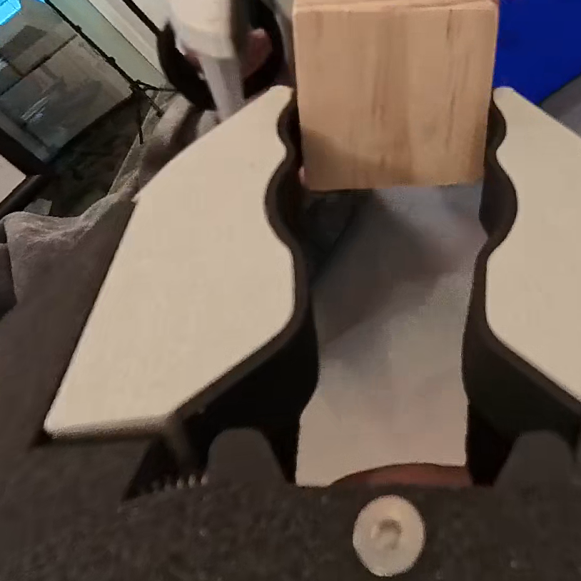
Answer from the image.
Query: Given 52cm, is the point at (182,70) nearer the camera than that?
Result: Yes
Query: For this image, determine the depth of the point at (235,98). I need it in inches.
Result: 6.7in, roughly.
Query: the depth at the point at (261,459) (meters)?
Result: Depth: 0.066m.
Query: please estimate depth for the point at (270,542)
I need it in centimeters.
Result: Its depth is about 5.7cm.
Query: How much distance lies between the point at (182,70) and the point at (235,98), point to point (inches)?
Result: Close to 2.3in.
